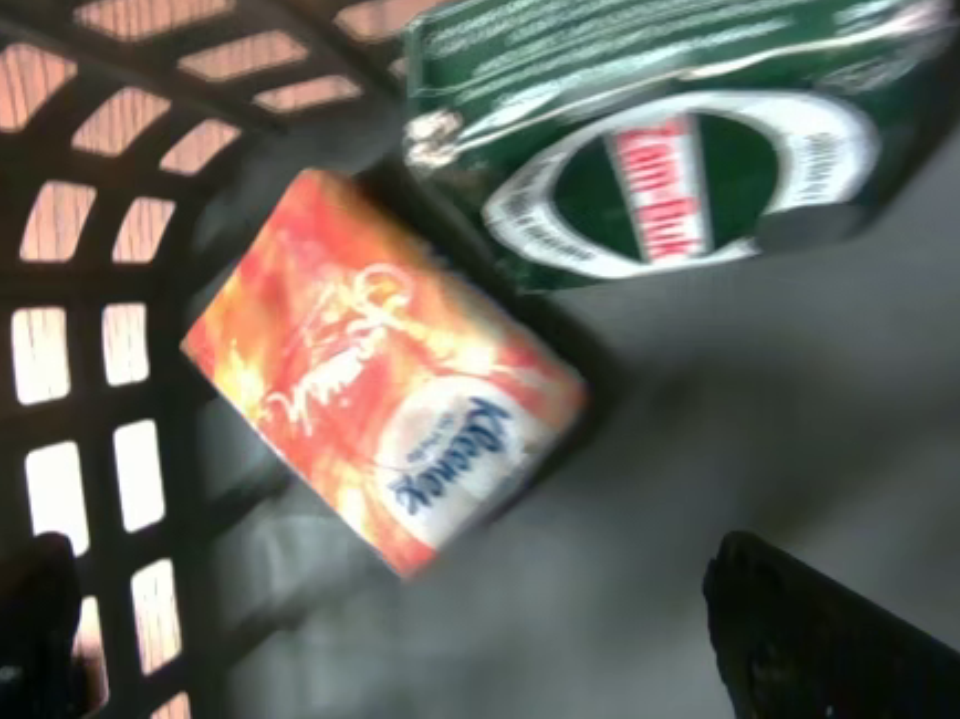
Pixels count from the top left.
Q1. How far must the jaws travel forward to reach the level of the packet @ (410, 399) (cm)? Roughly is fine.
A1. 5 cm

